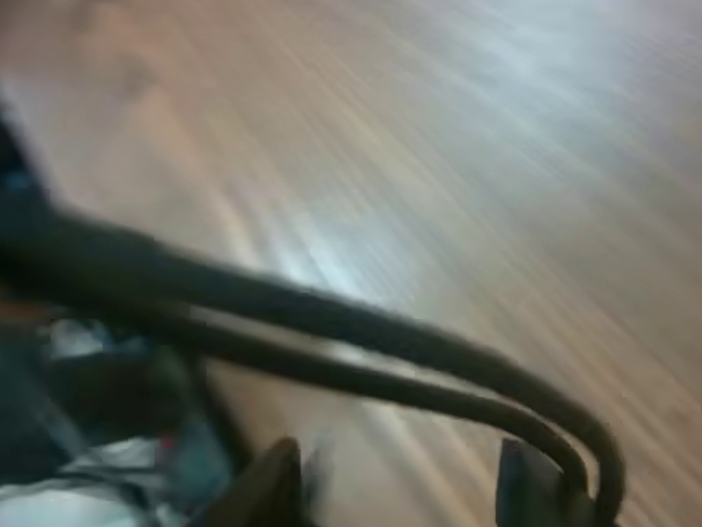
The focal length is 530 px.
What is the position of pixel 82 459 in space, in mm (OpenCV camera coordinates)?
(-159, 117, 330)

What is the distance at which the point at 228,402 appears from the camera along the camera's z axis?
0.381 meters

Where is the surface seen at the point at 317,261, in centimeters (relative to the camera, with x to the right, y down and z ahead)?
(-1.9, -0.1, 32.9)

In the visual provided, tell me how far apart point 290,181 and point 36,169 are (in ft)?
1.255

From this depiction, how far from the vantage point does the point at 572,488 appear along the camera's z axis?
0.070 metres

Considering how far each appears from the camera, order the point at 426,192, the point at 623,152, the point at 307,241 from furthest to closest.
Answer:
the point at 307,241 > the point at 426,192 > the point at 623,152

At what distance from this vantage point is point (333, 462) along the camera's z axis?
0.316 metres

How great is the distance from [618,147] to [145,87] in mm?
386

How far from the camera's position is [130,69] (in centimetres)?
47.6

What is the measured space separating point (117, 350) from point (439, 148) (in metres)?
0.267

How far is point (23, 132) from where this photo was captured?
613 millimetres

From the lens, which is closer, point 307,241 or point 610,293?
point 610,293

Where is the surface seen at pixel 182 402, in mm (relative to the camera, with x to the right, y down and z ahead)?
(-114, 96, 375)

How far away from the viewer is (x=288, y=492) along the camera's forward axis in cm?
8.4

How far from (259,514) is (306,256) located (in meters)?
0.269

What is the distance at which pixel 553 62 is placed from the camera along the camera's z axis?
0.785 feet

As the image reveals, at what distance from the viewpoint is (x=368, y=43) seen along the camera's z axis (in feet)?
1.018

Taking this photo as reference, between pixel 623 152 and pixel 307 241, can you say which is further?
pixel 307 241

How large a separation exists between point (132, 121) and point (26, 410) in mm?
261

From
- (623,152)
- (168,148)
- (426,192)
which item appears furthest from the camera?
(168,148)

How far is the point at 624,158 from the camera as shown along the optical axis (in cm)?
21.7

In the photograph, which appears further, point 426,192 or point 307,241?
point 307,241

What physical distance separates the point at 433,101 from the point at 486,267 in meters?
0.095
